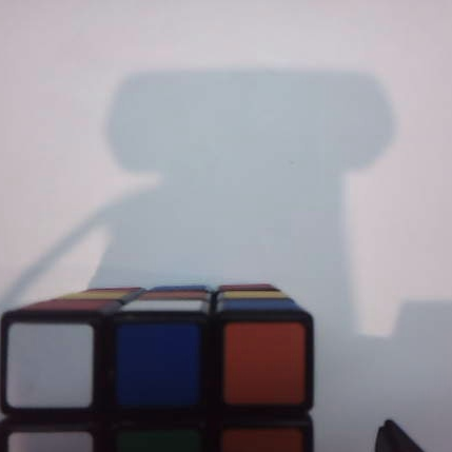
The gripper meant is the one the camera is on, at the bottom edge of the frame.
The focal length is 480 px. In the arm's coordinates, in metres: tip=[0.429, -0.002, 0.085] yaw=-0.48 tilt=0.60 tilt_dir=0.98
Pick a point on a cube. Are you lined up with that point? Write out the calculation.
Cube: at (159, 390)
Going straight down, the gripper lands at: (201, 437)
Gap right in the picture ~ -0.007 m
Gap up in the picture ~ 0.012 m
Picture right, in the arm's axes = (cos(yaw), sin(yaw)) = (cos(-0.48), sin(-0.48)) = (0.887, -0.462)
Picture up, in the arm's axes = (-sin(yaw), cos(yaw)) = (0.462, 0.887)
Move = gap right * picture right + gap up * picture up = -0.007 * (0.887, -0.462) + 0.012 * (0.462, 0.887) = (-0.001, 0.014) m
New position = tip + move = (0.429, -0.002) + (-0.001, 0.014) = (0.428, 0.012) m
Distance to move = sqrt((-0.001)**2 + 0.014**2) = 0.014 m
Lined up (within 0.02 m)? 0.014 < 0.02, so yes
